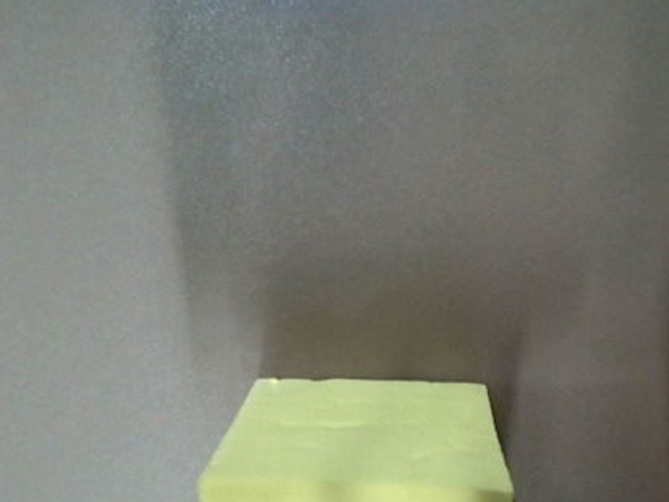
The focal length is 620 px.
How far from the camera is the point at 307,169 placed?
16.8 centimetres

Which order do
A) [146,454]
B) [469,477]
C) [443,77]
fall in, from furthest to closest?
[146,454], [443,77], [469,477]

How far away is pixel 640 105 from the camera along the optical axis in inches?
6.26

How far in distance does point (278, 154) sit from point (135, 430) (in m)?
0.089

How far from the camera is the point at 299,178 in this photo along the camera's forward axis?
169 millimetres

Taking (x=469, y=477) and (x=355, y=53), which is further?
(x=355, y=53)

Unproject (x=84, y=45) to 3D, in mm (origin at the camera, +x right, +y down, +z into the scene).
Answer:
(-63, -52, 168)

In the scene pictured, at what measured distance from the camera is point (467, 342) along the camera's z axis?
171 millimetres

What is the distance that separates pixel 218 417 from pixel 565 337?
101mm

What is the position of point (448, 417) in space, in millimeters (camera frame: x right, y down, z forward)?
(28, 40, 147)

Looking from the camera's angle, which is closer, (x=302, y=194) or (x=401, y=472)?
(x=401, y=472)

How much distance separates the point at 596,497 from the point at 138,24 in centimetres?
18.2

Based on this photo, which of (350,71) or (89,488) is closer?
(350,71)

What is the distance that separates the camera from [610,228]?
0.164 m

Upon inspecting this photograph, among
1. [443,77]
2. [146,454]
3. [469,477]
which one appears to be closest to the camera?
[469,477]

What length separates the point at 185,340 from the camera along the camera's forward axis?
177 millimetres

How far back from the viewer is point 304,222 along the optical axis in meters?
0.170

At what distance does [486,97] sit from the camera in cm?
16.2

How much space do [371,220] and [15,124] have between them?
0.096 metres

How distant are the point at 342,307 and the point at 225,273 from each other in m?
0.033

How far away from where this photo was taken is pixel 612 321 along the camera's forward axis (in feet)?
0.548

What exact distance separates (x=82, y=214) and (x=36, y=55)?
4.1cm

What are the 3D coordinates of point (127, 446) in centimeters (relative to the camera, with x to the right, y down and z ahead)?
(-5.9, 5.6, 18.2)
